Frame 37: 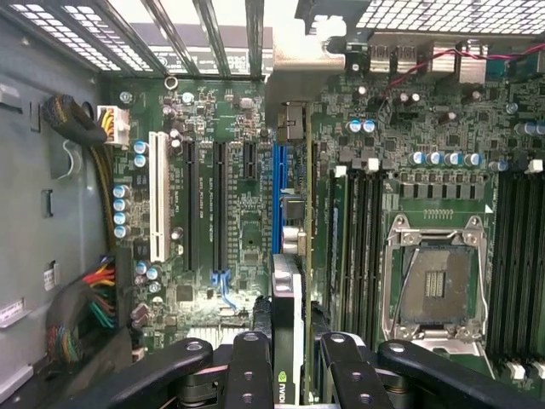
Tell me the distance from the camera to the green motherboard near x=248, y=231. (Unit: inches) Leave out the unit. 9
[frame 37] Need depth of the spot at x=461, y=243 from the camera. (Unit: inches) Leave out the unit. 10
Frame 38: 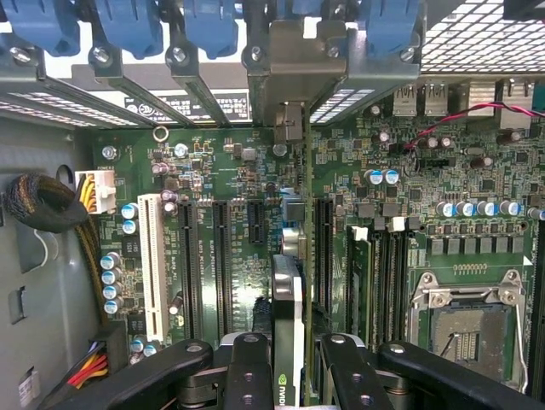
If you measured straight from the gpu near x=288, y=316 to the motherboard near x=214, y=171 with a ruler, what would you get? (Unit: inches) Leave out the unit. 4
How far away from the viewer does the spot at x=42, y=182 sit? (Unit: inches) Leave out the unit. 6
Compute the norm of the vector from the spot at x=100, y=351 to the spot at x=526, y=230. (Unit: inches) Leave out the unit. 11
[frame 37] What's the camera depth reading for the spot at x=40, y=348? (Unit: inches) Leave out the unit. 7
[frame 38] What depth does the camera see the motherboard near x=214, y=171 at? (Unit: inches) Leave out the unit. 8
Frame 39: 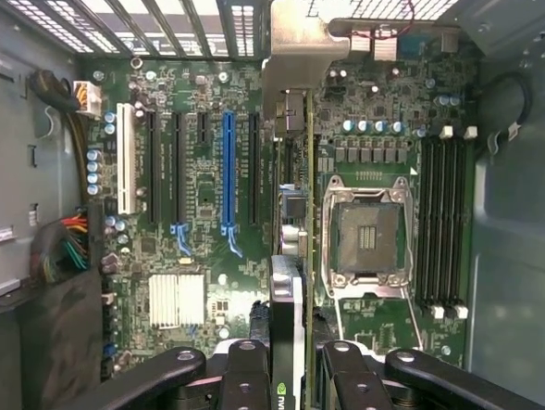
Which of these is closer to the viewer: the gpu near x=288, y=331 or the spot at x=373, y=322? gpu near x=288, y=331
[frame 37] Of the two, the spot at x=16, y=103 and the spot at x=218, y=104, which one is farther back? spot at x=218, y=104
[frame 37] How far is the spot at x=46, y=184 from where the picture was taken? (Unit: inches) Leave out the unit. 7
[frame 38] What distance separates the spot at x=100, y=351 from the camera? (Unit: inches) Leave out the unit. 7
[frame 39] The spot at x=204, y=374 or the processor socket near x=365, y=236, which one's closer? spot at x=204, y=374
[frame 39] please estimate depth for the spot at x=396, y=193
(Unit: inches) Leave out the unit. 12
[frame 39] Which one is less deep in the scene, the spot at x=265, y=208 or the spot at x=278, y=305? spot at x=278, y=305
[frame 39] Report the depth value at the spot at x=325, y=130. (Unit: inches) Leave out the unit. 12
